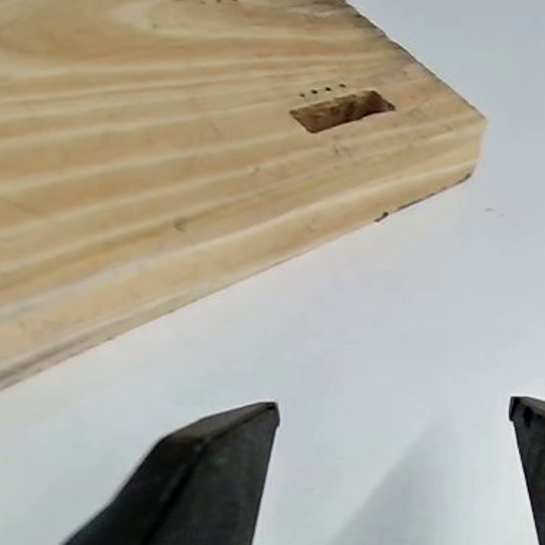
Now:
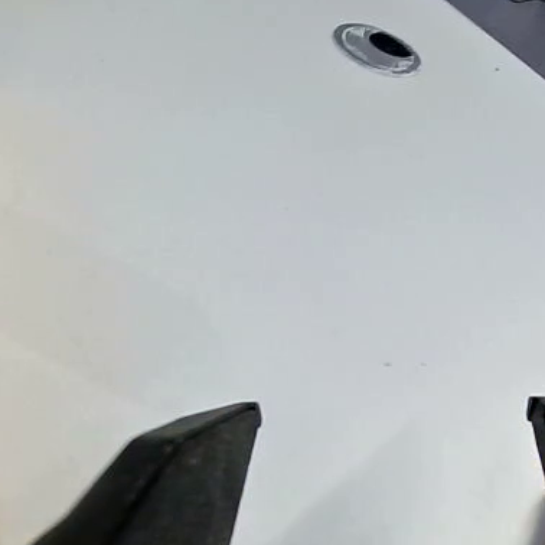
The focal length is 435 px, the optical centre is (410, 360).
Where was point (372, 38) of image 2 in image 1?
out of view
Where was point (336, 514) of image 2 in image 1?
[471, 329]
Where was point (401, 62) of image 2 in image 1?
out of view
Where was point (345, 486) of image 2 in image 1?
[473, 309]
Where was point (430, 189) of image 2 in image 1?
[488, 77]
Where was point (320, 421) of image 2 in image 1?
[440, 262]
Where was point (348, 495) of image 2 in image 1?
[477, 315]
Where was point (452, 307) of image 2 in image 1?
[530, 172]
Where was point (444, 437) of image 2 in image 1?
out of view
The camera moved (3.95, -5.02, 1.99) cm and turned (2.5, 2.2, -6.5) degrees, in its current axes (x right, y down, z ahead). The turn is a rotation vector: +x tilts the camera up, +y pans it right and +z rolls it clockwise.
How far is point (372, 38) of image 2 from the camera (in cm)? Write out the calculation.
Same point in image 1: out of view, so can't triangulate
Estimated depth ≈ 28.7 cm
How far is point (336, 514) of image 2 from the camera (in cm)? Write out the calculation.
Same point in image 1: (471, 329)
Lens distortion: small
Corrected for the turn = (471, 329) rotated by (-2.5, -2.2, 6.5) degrees = (456, 354)
Disparity in y = 354 − 514 = -160 px
Pixels from centre = 354 − 360 = -6 px
Depth = (focal length × move down − pixels from centre × move ahead) / disparity = (435 × (-5.02) − (-6) × 1.99) / (-160) = (-2183.7 − (-11.94)) / (-160) = -2171.76 / (-160) = 13.6 cm
